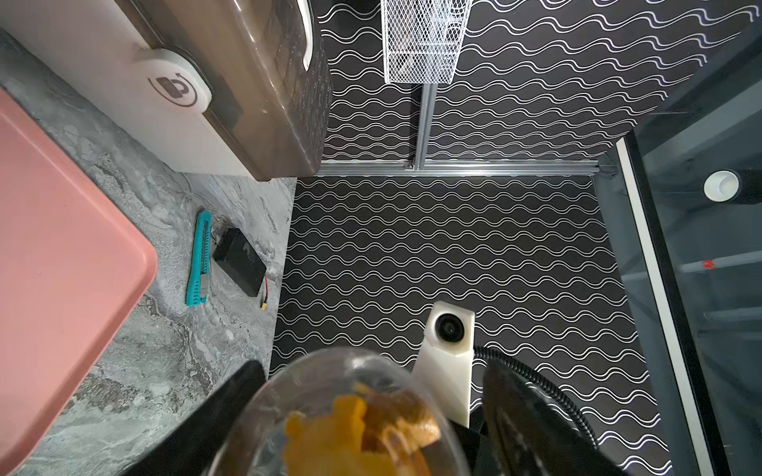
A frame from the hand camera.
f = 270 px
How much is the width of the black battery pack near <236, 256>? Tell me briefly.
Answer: 2.7 inches, roughly.
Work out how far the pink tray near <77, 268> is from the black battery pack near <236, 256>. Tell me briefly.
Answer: Roughly 9.2 inches in a straight line.
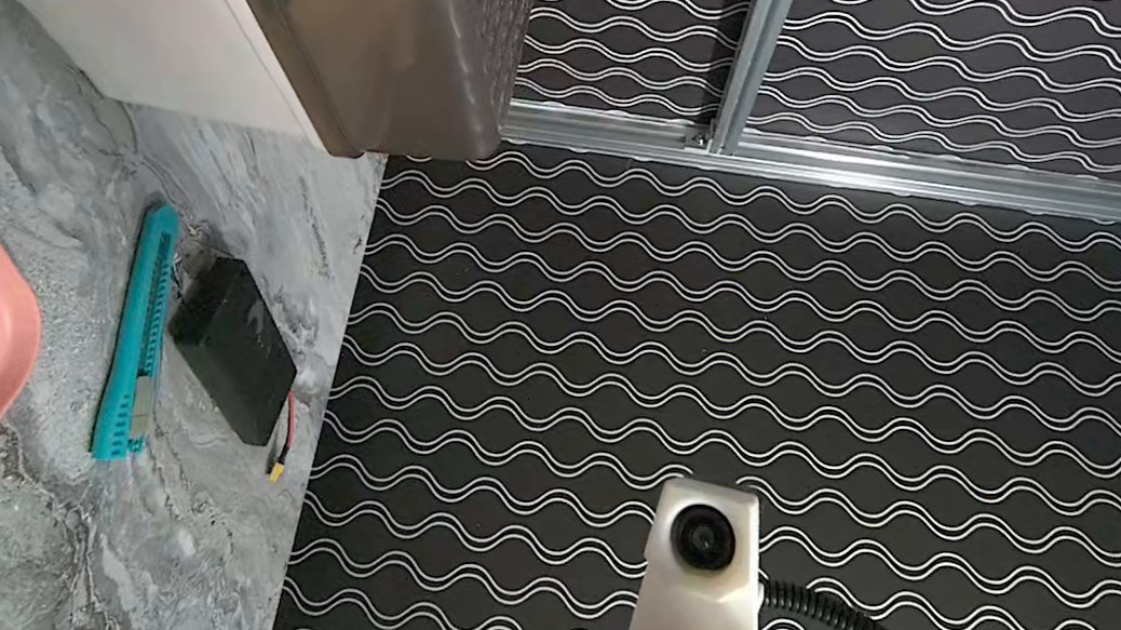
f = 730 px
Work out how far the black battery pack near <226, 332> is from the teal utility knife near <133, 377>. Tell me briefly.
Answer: Roughly 2.9 inches in a straight line.
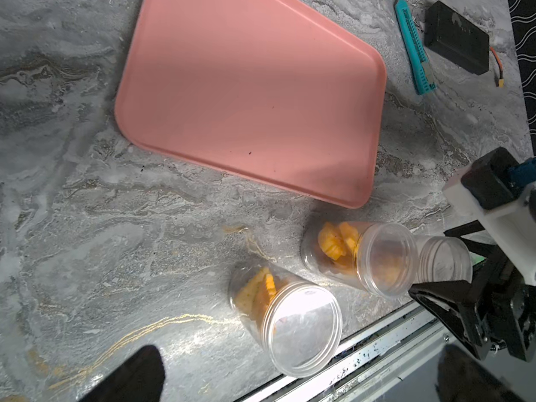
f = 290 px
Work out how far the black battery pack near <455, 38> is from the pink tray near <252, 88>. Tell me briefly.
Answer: Roughly 14.6 inches in a straight line.
